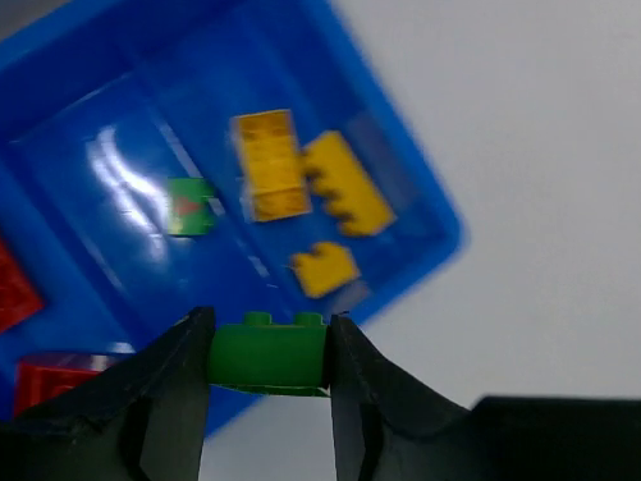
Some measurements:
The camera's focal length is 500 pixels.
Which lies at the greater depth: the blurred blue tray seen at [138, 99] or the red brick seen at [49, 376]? blurred blue tray
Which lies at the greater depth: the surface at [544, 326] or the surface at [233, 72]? surface at [544, 326]
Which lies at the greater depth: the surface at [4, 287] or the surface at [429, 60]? surface at [429, 60]
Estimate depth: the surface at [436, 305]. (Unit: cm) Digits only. 34.6
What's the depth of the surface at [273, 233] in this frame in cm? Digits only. 31.1
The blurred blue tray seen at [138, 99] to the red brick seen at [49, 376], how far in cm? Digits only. 16.6
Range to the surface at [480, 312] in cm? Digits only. 35.3
